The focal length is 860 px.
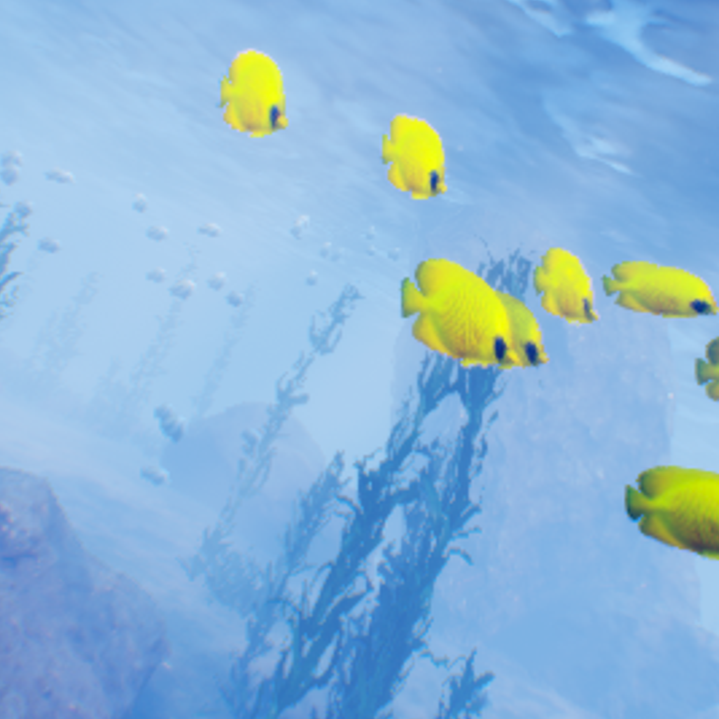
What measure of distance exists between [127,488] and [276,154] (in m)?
14.1

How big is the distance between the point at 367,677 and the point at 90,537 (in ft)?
32.9

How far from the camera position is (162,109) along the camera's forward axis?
35.3 metres

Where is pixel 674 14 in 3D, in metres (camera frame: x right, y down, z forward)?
(5.31, -5.80, 13.33)

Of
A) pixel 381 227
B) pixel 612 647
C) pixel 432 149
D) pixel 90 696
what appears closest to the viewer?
pixel 432 149

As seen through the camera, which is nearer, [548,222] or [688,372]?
[548,222]

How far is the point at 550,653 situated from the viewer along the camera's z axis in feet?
86.2

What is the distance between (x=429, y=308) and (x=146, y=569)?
16.3 meters

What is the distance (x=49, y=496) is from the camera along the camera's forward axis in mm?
14664

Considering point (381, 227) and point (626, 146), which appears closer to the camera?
point (626, 146)

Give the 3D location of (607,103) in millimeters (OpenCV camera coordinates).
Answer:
(5356, -5526, 17447)

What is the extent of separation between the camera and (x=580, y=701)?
24418mm

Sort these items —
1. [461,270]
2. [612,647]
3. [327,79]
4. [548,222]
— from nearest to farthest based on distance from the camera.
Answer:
[461,270]
[327,79]
[612,647]
[548,222]

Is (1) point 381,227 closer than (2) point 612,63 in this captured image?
No

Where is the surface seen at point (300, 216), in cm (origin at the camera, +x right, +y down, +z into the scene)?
(-165, -445, 2619)

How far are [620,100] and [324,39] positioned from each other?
311 inches

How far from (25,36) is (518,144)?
71.5 feet

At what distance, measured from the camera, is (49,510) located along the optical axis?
575 inches

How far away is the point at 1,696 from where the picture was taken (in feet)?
34.4

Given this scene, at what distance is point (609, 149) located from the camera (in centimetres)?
1960

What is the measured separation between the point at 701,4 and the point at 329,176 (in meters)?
22.1

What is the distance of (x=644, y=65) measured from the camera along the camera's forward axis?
50.2ft

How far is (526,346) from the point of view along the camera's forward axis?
18.1 ft
